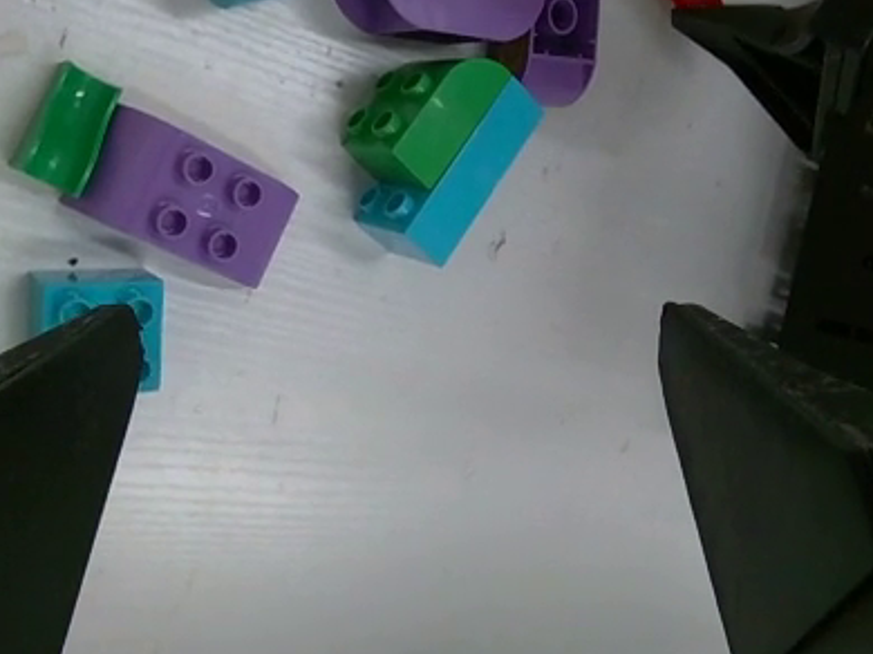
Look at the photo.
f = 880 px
Which side edge of the image is the cyan block near (66,294) not nearer to than the green brick near (424,113), left or right?
[a] left
[b] right

b

A vertical partition drawn in the image halfway between the cyan block near (66,294) and the green brick near (424,113) splits the picture in two. Which part holds the green brick near (424,113): right or left?
[a] right
[b] left

a

